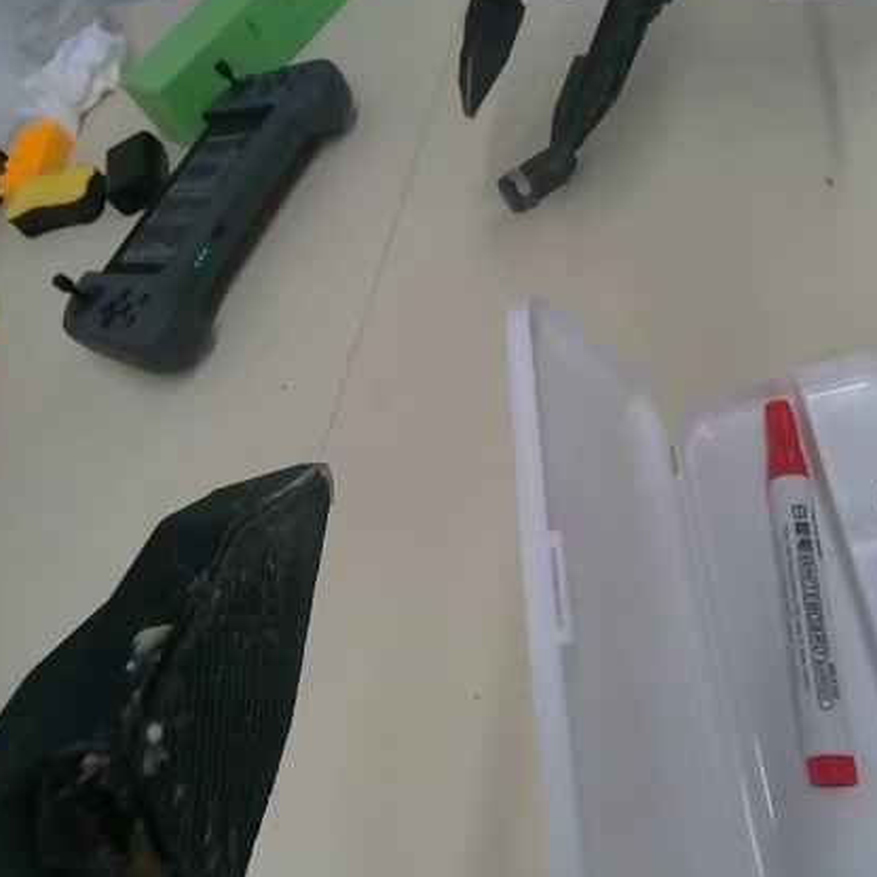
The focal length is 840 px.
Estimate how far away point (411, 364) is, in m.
0.399
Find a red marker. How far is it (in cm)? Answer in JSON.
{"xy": [825, 728], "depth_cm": 25.0}
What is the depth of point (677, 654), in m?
0.263
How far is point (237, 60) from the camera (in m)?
0.565
